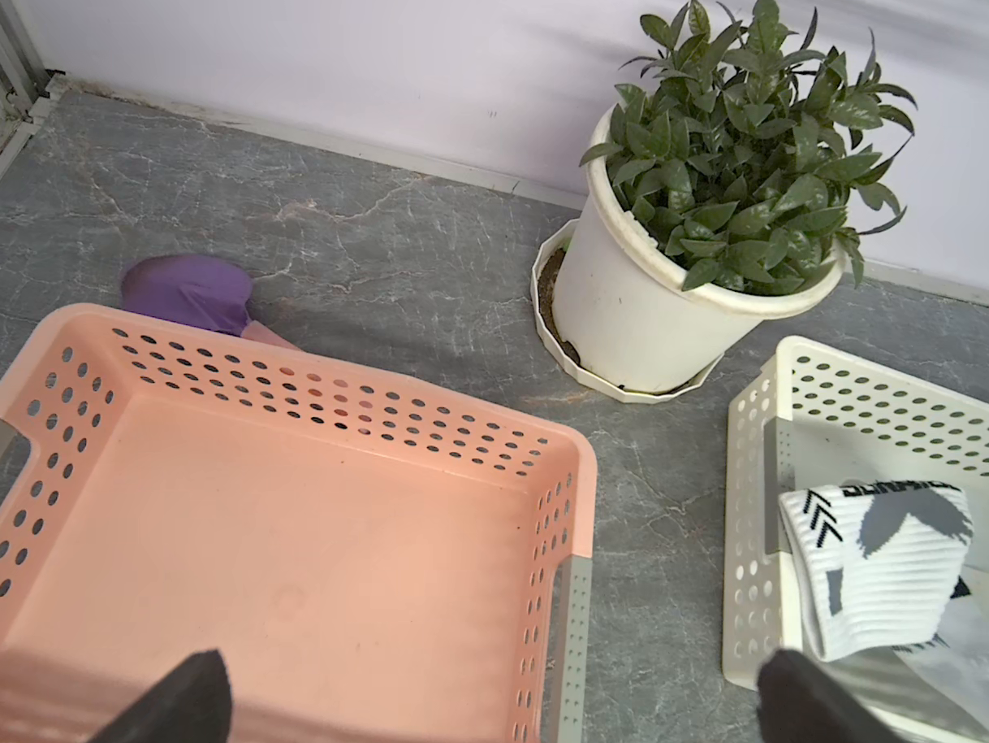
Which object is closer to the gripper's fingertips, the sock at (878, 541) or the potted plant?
the potted plant

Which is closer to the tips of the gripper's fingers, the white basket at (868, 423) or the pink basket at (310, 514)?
the pink basket

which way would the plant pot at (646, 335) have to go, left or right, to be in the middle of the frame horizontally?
left

